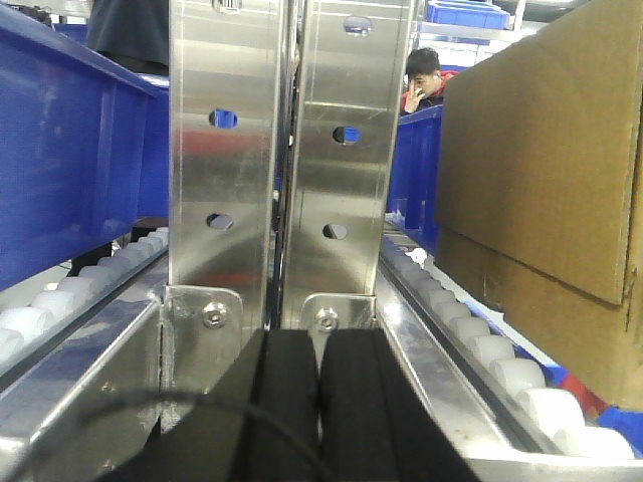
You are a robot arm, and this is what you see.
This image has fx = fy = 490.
Is it the case that point (x=613, y=102) lies farther from the camera than the carton @ (x=543, y=192)?
No
Point (x=620, y=222) vs point (x=325, y=334), which is nearer the lens?
It's point (x=620, y=222).
How far into the scene is point (x=396, y=372), counting from the camera?
86mm or so.
